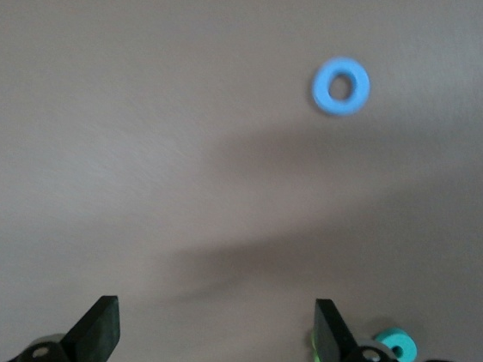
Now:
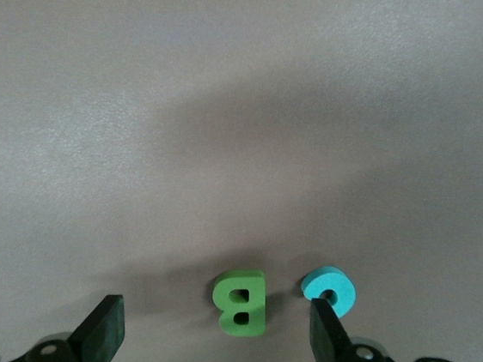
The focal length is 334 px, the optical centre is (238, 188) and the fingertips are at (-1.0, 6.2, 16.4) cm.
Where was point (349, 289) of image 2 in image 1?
[412, 347]
